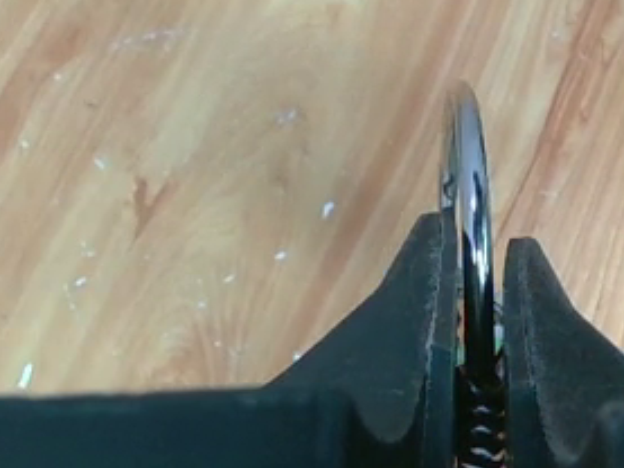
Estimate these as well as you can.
Camera-to-point at (600, 275) range?
(A) 0.358 m
(B) 0.611 m
A
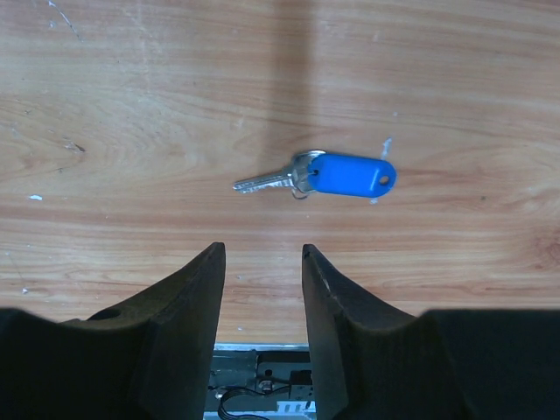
Camera-to-point at (209, 285) range?
(A) 0.164 m
(B) 0.237 m
(C) 0.114 m
C
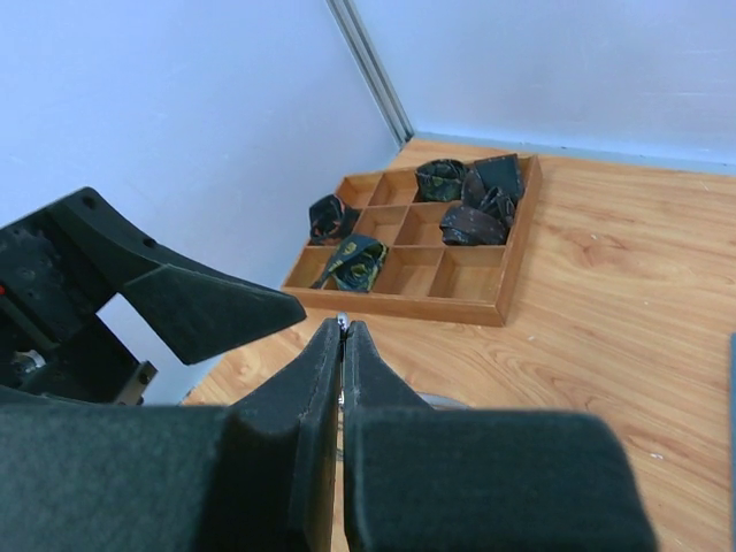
Camera-to-point at (212, 261) range?
(A) 0.358 m
(B) 1.613 m
(C) 0.169 m
(D) 0.760 m
D
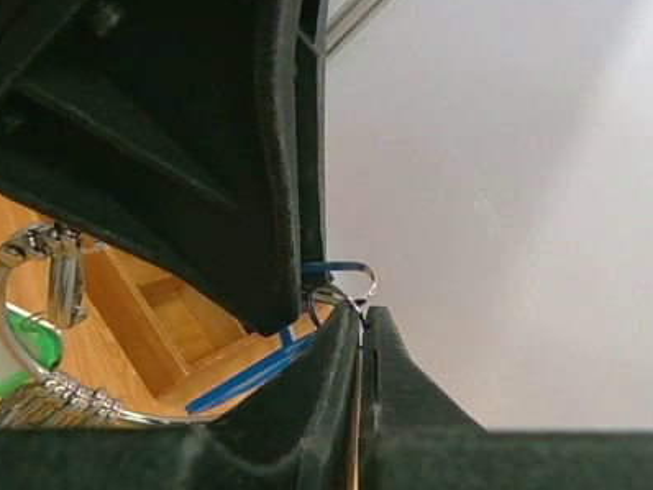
Camera-to-point at (435, 25) range?
(A) 0.804 m
(B) 0.373 m
(C) 0.080 m
(D) 0.173 m
A
